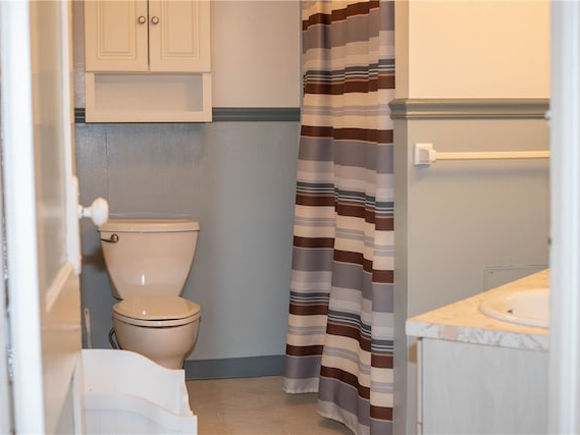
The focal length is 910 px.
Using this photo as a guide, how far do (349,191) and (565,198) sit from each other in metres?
2.27

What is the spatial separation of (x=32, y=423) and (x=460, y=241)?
2151 mm

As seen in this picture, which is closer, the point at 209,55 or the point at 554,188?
the point at 554,188

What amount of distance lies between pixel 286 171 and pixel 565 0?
315 centimetres

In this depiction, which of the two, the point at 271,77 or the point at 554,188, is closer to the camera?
the point at 554,188

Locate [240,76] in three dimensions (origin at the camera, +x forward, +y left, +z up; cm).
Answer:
(420, 23, 65)

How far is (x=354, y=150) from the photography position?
11.1 ft

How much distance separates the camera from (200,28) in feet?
12.8

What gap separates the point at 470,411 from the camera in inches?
66.1

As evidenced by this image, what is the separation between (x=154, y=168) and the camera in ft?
13.6

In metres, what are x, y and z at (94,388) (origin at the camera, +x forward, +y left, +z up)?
(2.26, 0.48, -0.42)

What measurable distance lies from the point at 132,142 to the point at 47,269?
3.02 m

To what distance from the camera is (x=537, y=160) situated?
306 centimetres

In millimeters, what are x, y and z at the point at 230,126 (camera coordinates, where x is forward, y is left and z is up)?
(4190, 271, 416)

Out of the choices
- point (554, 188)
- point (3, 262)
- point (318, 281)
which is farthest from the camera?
point (318, 281)

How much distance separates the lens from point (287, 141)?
4.25 m

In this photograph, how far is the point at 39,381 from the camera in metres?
1.03

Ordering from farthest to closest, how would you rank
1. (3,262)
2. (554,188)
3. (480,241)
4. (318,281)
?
(318,281)
(480,241)
(554,188)
(3,262)

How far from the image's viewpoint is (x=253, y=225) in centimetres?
427

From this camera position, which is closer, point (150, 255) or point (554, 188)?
point (554, 188)

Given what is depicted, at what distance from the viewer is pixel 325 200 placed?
12.2 ft

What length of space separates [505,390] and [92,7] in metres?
2.78

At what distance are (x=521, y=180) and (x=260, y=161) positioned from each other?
4.97 feet
